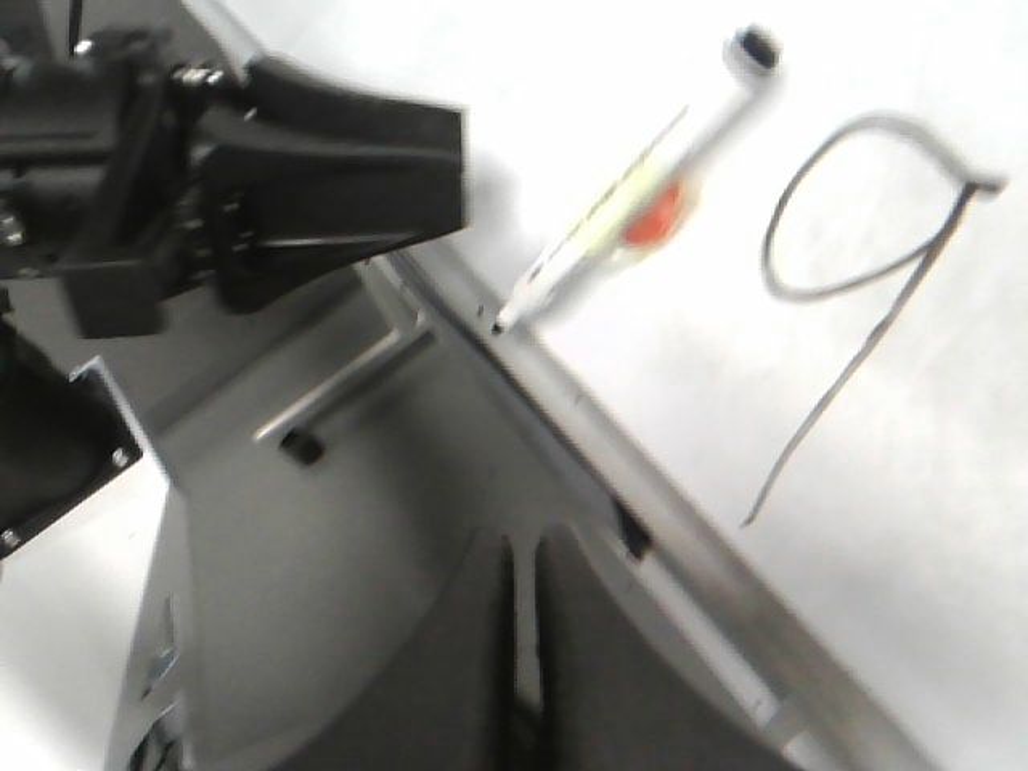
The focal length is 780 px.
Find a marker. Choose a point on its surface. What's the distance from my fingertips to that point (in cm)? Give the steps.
Where the fingertips would meet: at (525, 582), depth ≈ 11.7 cm
Marker: at (697, 127), depth ≈ 25.3 cm
Ahead = object depth - fingertip depth = 25.3 - 11.7 = 13.6 cm
Right of the fingertips ≈ 5.6 cm
Down from the fingertips ≈ -10.9 cm
Straight-line distance = √(ahead² + right² + down²) = √(13.6² + 5.6² + (-10.9)²) = 18.3 cm
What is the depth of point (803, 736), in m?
0.260
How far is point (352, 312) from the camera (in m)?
1.466
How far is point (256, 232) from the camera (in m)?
0.229
